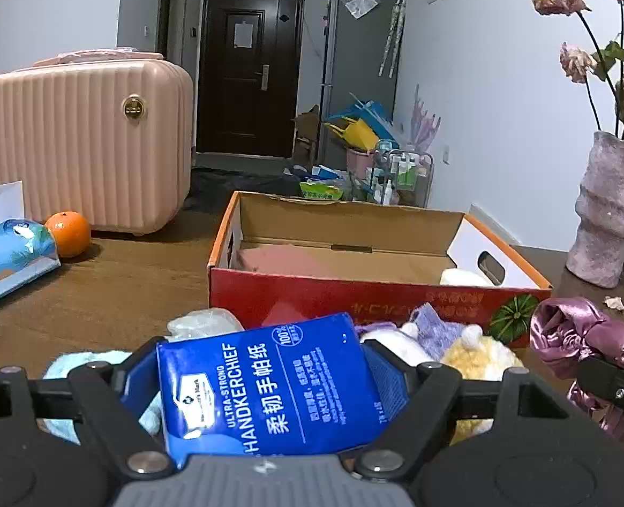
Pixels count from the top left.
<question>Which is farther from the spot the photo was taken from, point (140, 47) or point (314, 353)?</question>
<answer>Point (140, 47)</answer>
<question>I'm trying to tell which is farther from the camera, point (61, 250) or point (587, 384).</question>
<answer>Point (61, 250)</answer>
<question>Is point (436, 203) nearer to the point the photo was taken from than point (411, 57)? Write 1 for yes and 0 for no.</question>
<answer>1</answer>
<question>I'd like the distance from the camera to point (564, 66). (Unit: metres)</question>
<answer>0.513 m</answer>
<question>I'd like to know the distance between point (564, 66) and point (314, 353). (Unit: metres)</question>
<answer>0.664 m</answer>
